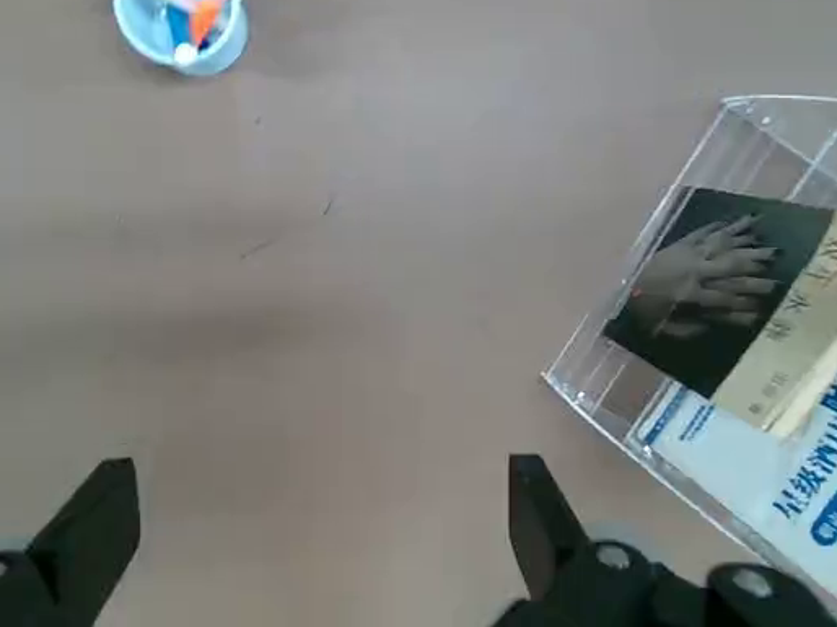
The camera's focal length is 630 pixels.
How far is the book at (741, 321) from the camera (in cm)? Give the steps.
Physical size ≈ 16.0 cm
Endpoints: (700, 394), (807, 208)
Size in the image = √((807 - 700)² + (394 - 208)²) = 215 px
Distance = focal length · physical size / size in the image = 630 · 16.0 / 215 = 46.9 cm
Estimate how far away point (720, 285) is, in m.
0.503
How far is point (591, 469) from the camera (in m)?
0.624
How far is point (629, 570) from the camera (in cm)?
9.1
